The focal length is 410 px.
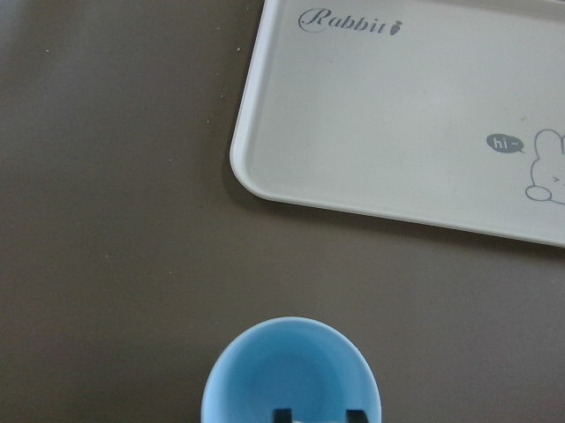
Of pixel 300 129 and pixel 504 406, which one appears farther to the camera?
pixel 300 129

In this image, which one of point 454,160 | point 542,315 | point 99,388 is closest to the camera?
point 99,388

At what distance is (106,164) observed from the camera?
0.984 ft

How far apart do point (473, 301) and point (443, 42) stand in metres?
0.214

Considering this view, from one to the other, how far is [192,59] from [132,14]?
7.1cm

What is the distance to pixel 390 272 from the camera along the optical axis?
0.279 m

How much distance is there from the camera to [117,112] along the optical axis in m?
0.314

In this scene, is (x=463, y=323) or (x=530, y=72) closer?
(x=463, y=323)

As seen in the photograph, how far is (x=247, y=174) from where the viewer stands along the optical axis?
297 mm

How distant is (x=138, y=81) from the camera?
1.063ft

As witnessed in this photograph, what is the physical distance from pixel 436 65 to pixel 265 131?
0.153 meters

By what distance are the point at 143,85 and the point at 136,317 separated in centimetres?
18.0

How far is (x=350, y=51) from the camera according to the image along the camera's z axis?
337 mm

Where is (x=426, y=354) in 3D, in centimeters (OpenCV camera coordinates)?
(9.2, 9.3, 26.2)

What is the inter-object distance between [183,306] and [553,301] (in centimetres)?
24.8

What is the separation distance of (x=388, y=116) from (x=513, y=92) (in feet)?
0.347

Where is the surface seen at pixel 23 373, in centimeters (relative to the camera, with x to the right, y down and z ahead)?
(-16.2, 10.2, 25.2)

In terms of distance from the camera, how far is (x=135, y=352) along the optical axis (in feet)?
0.846

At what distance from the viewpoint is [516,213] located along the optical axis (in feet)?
0.963

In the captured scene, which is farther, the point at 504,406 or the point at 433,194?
the point at 433,194

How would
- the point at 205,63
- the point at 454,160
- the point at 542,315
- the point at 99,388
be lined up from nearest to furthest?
the point at 99,388 → the point at 542,315 → the point at 454,160 → the point at 205,63

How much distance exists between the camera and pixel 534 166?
1.005 ft

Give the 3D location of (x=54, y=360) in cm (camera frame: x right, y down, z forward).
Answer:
(-14.4, 9.5, 25.5)
